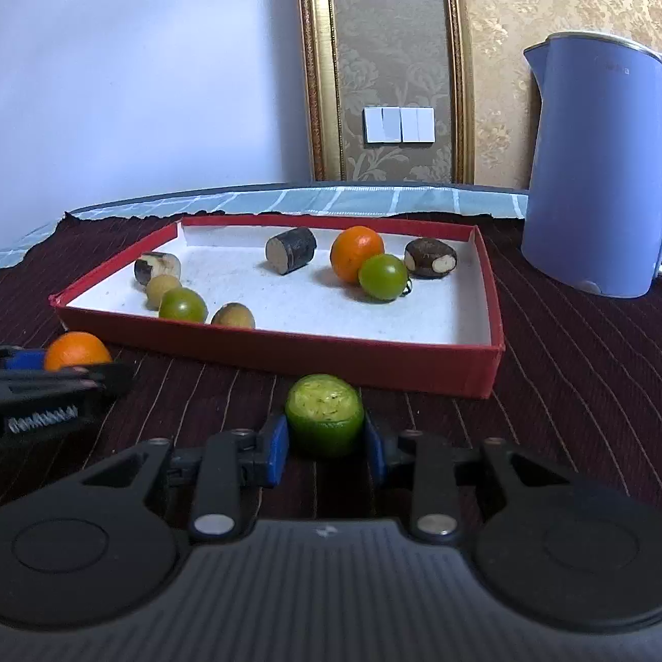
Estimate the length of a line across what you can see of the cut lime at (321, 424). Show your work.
Physical span ≈ 3.1 cm
Endpoints: (313, 453), (335, 376)
Apparent span = √((335 − 313)² + (453 − 376)²) = 80 px
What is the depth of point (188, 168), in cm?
92.6
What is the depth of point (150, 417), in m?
0.190
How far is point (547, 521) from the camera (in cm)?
5.2
